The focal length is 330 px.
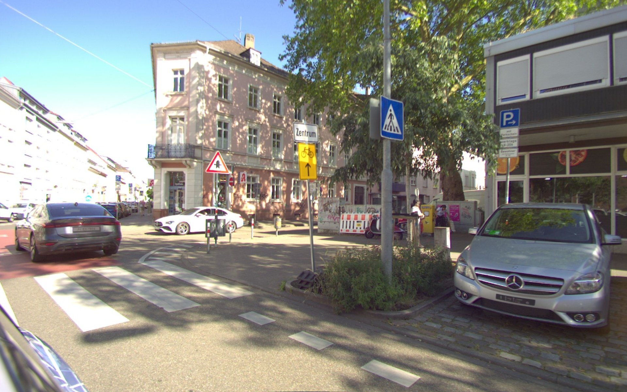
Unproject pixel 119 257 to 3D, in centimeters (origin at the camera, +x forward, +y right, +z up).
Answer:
(898, -522, -167)

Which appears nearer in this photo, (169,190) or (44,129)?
(169,190)

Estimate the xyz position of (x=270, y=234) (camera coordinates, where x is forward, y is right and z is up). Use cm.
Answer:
(2054, -237, -240)

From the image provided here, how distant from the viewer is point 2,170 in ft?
110

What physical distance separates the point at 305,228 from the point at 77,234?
63.8 ft

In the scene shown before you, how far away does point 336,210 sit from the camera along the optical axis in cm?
1602

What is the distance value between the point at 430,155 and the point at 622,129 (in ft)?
19.1

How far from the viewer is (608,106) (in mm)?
9803

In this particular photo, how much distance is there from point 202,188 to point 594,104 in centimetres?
2059

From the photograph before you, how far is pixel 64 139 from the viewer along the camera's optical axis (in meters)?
53.0

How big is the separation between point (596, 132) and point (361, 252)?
7.28 meters

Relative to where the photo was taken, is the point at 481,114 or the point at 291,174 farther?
the point at 291,174

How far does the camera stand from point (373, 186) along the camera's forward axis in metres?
8.51

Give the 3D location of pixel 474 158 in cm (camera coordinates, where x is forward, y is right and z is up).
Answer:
(694, 352, 75)

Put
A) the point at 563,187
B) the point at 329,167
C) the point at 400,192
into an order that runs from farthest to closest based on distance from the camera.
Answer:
the point at 400,192, the point at 329,167, the point at 563,187

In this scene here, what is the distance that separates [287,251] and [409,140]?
6743 mm

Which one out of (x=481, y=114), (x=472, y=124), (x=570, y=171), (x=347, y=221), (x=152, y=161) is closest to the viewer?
(x=472, y=124)

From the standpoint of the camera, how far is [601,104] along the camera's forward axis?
9940 millimetres

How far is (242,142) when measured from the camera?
2510cm

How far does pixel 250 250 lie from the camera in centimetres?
1133

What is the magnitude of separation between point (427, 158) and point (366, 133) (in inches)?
60.1

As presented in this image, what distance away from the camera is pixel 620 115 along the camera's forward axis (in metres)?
9.65
